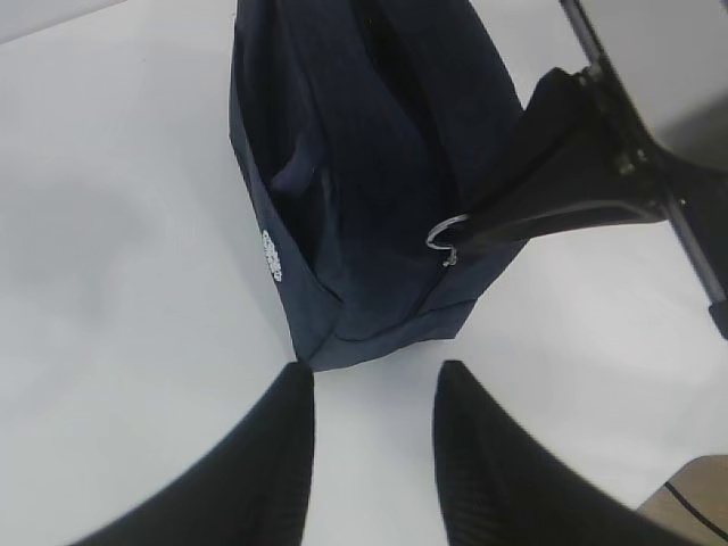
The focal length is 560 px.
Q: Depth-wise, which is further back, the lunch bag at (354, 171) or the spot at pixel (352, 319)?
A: the spot at pixel (352, 319)
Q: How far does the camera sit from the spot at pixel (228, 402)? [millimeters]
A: 386 millimeters
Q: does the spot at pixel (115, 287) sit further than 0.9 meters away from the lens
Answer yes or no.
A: no
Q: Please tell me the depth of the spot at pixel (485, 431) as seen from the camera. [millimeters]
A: 88 millimeters
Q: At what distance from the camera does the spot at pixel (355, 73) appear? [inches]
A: 10.2 inches
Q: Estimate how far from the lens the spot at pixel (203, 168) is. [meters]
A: 0.454 meters
